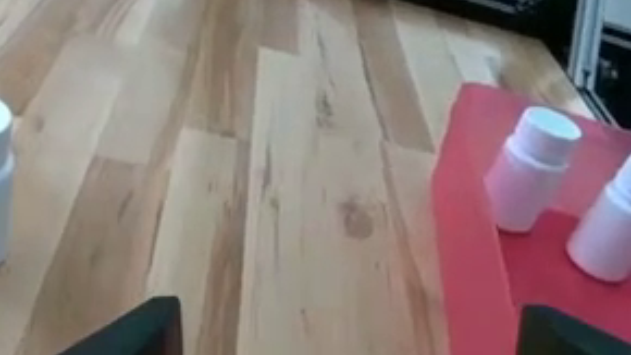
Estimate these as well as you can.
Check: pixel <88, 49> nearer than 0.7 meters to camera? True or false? True
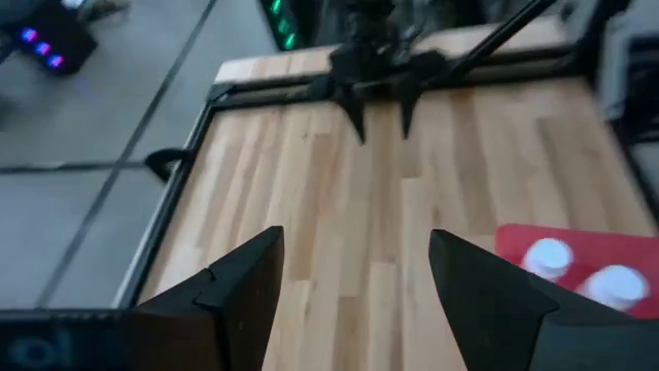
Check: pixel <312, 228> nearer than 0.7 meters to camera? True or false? True
